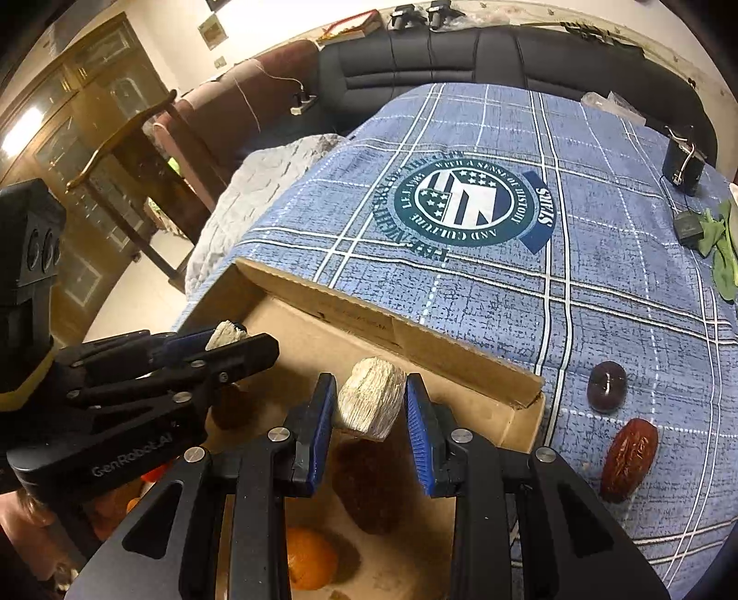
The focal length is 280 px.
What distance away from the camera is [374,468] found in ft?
0.407

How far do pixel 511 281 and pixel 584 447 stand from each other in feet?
0.355

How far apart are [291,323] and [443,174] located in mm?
183

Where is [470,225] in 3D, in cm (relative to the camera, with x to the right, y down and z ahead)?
(7.6, -6.1, 19.2)

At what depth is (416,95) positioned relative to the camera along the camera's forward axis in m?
0.335

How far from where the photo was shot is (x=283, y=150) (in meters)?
0.806

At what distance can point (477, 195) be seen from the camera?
0.681ft

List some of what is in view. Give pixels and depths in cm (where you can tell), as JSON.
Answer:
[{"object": "dark brown fruit", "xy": [369, 480], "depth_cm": 12.1}, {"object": "dark round fruit", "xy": [607, 385]}, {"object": "blue checked tablecloth", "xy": [600, 286], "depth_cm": 13.8}, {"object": "orange", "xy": [306, 565]}, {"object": "wrinkled red date", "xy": [629, 459]}]

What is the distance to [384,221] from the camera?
21.5cm

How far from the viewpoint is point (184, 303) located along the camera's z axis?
1503 mm

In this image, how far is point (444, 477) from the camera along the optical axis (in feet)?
0.213

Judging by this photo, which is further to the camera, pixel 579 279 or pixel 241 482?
pixel 579 279

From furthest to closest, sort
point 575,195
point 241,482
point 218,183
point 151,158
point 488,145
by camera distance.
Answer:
point 218,183
point 151,158
point 488,145
point 575,195
point 241,482

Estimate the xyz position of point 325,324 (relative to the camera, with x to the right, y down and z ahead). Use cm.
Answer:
(-2.6, 1.0, 17.7)

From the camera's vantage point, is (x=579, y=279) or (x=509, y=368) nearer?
(x=509, y=368)

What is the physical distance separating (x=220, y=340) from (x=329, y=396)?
7.5cm

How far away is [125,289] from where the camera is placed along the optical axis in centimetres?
192.1

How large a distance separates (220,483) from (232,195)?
80.0cm
